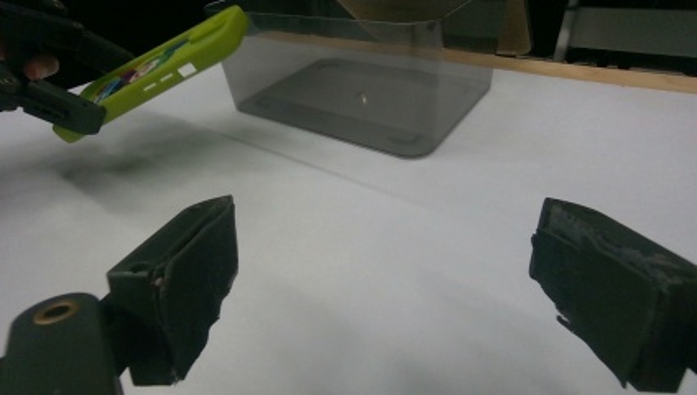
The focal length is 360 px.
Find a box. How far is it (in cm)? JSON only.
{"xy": [349, 78], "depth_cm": 26.3}
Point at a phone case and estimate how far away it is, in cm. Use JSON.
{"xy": [196, 50], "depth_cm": 22.6}
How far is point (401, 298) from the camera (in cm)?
18.2
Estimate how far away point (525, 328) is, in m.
0.164
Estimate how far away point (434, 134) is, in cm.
26.7
